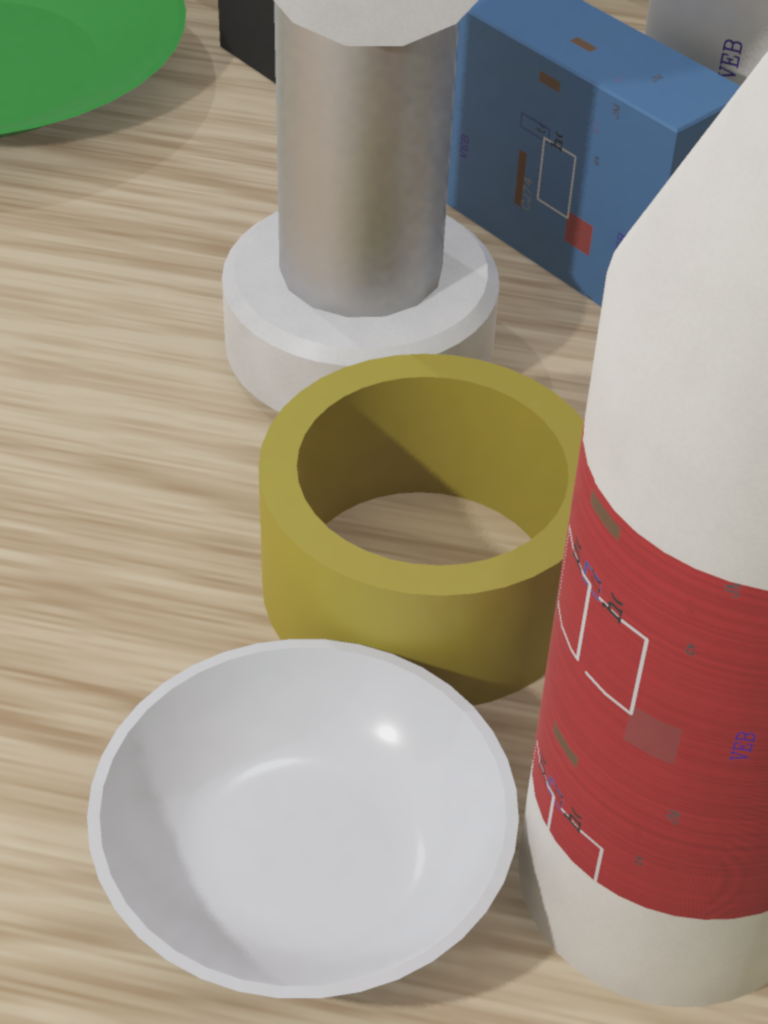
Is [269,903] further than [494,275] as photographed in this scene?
No

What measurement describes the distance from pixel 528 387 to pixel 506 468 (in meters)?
0.029

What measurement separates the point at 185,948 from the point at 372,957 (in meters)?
0.045

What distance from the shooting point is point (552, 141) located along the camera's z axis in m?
0.581

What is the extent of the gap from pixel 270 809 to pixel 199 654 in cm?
6.0

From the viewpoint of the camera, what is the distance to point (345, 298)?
0.534 meters

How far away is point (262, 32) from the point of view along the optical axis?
27.15 inches

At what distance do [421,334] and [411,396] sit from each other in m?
0.037

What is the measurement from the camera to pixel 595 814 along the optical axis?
375 millimetres

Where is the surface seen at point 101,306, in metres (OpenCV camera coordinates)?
(-0.099, -0.072, 0.595)

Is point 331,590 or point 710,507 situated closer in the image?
point 710,507

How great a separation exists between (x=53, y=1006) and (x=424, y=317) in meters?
0.243

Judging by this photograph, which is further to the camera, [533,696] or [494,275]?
[494,275]

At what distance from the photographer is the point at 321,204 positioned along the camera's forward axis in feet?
1.682

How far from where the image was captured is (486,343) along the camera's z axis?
557 mm

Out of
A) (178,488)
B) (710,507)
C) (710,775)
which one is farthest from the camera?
(178,488)

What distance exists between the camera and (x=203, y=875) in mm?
429

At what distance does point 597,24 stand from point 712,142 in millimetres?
313

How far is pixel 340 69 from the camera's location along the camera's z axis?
478mm

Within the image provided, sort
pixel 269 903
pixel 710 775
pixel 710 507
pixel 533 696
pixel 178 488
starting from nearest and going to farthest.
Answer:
pixel 710 507
pixel 710 775
pixel 269 903
pixel 533 696
pixel 178 488

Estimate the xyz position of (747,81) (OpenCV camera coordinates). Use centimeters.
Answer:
(6.0, -7.1, 28.1)

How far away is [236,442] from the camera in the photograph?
548mm

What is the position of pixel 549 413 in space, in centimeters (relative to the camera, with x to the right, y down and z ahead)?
(4.8, -2.9, 49.1)
